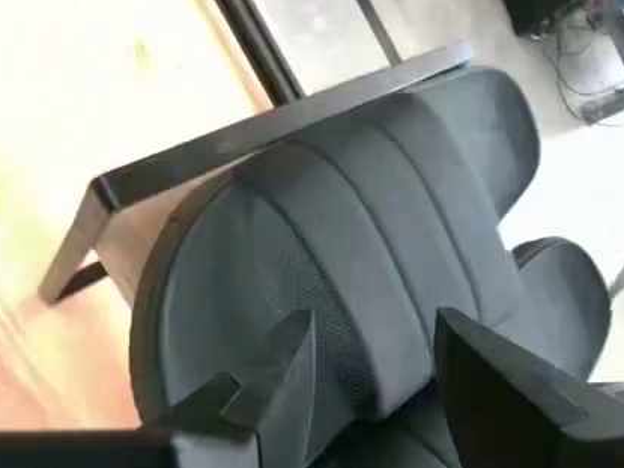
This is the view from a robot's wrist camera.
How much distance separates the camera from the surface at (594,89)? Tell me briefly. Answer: Roughly 105.7 in.
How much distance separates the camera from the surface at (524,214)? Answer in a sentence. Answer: The surface at (524,214) sits about 82.7 in away.
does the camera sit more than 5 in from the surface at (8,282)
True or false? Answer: true
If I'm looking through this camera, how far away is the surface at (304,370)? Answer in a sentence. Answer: The surface at (304,370) sits about 3.2 in away.
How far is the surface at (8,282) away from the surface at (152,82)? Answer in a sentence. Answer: That's roughly 6.4 in.
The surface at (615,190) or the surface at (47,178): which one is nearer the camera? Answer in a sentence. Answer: It's the surface at (47,178).
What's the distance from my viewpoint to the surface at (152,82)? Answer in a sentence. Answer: The camera is 13.8 in from the surface at (152,82).
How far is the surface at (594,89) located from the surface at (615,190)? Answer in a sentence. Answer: It comes to 22.9 in.
